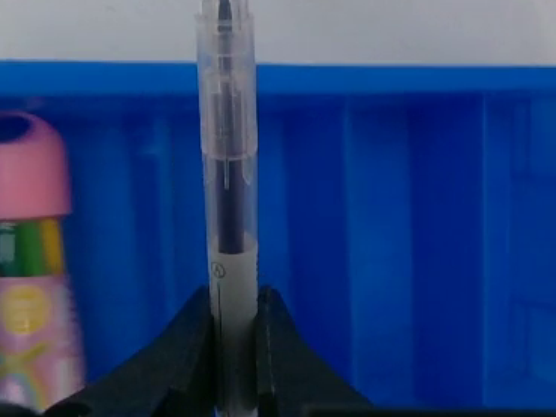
the pink-capped marker at (12, 259) range from camera ... 22cm
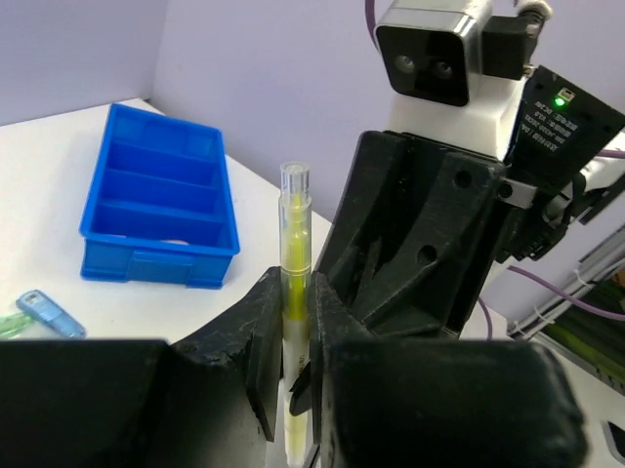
the spot at pixel (48, 73) range from camera ... 66cm
